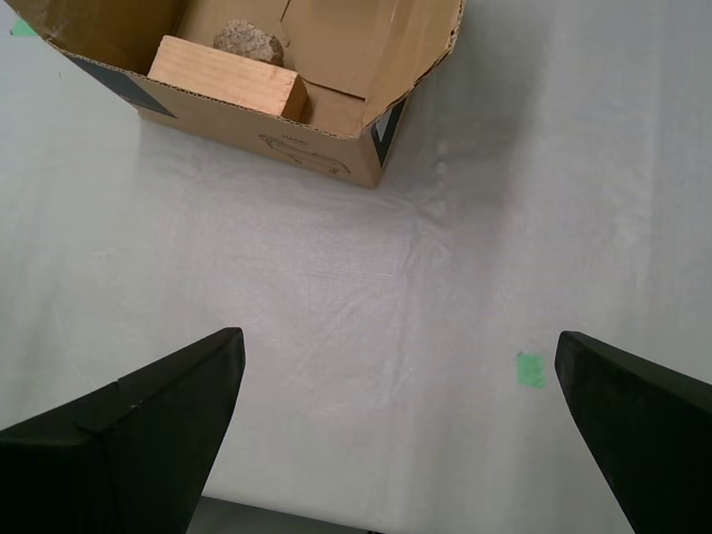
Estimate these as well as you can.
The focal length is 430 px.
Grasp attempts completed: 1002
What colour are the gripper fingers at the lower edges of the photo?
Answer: The gripper fingers are black.
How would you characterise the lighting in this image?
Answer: Soft and diffuse, with faint shadows.
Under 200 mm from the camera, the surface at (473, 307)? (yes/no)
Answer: no
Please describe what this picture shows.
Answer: The picture shows an open cardboard box holding a wooden block and a rough, speckled, rock-like object on a pale covered surface, with two dark gripper fingers in the foreground.
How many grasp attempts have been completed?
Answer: A total of 1002 grasp attempts have been completed.
